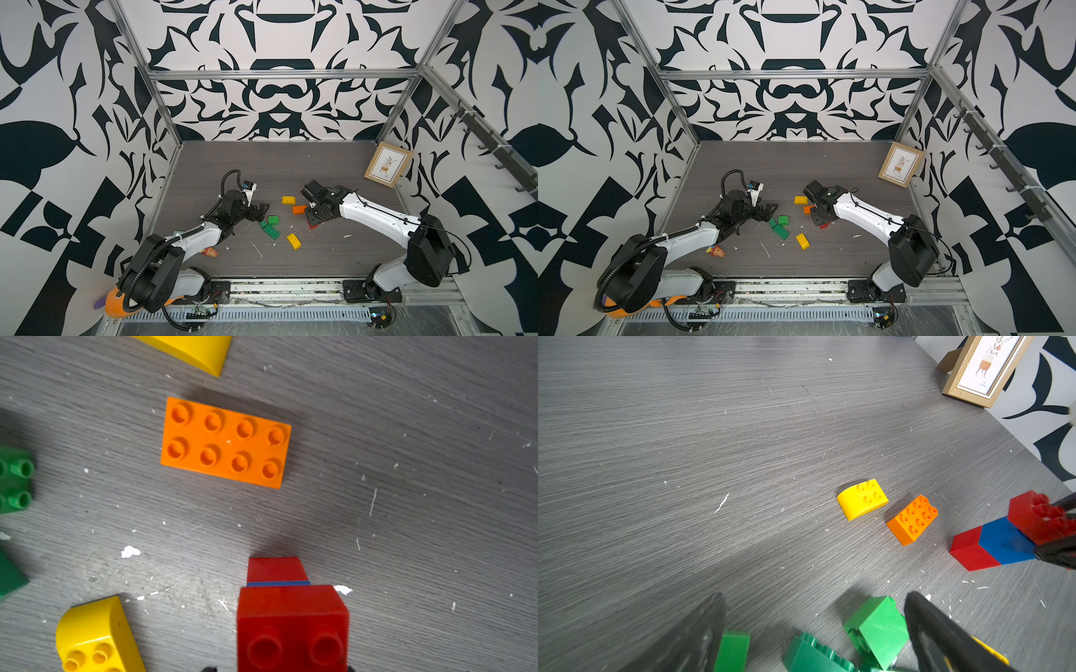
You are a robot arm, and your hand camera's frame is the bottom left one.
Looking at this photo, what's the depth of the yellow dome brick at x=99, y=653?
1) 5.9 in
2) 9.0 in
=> 1)
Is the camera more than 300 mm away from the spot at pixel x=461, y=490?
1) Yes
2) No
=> 2)
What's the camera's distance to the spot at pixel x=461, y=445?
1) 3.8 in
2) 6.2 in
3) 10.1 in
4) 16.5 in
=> 2)
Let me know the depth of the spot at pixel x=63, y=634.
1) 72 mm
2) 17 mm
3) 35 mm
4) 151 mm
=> 4)
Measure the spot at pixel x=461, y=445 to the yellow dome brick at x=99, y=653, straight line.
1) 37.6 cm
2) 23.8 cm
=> 2)
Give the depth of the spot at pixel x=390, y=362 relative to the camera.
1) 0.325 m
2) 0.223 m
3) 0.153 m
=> 3)
